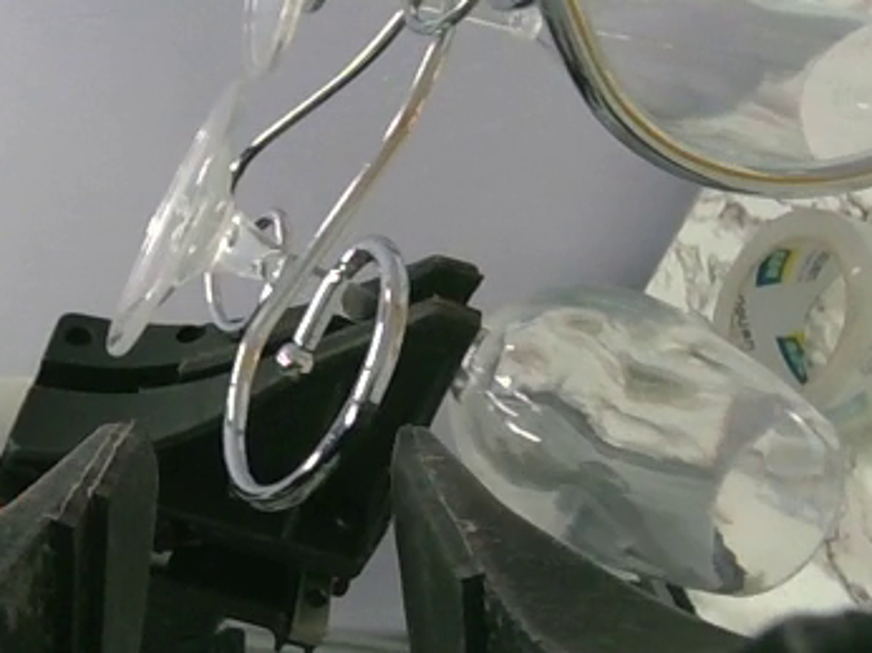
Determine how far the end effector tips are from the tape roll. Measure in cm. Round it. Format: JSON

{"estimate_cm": 39}

